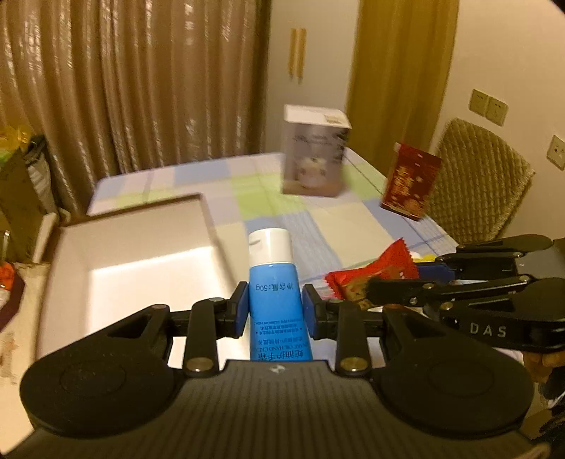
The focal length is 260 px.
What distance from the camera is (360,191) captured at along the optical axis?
643mm

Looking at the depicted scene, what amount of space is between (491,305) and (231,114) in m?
1.53

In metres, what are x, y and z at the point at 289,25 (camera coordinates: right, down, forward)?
(0.044, -0.900, 0.936)

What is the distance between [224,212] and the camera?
1.758 feet

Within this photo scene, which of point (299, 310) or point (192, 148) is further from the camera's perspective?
point (192, 148)

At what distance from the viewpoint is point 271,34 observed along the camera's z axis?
1.11 metres

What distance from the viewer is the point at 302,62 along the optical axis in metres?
0.93

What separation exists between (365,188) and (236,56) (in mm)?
1076

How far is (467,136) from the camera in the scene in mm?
757

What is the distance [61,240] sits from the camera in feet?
0.95

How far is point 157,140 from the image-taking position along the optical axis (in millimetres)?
1295

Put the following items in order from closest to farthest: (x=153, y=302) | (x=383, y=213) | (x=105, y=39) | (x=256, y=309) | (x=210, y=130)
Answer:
(x=256, y=309), (x=153, y=302), (x=383, y=213), (x=105, y=39), (x=210, y=130)

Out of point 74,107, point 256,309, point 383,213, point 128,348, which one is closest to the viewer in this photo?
point 128,348

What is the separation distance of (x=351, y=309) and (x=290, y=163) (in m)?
0.48

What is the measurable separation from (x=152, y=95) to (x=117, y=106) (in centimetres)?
19.6

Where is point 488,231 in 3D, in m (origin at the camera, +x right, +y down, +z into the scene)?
(0.746, 0.020, 0.724)

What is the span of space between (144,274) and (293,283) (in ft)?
1.12

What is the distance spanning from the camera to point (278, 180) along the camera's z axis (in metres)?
0.65

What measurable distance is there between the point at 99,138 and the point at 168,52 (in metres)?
0.57

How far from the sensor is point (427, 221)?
22.41 inches

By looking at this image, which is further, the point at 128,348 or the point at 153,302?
the point at 153,302

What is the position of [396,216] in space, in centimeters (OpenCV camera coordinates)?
(27.2, -2.3, 57.5)
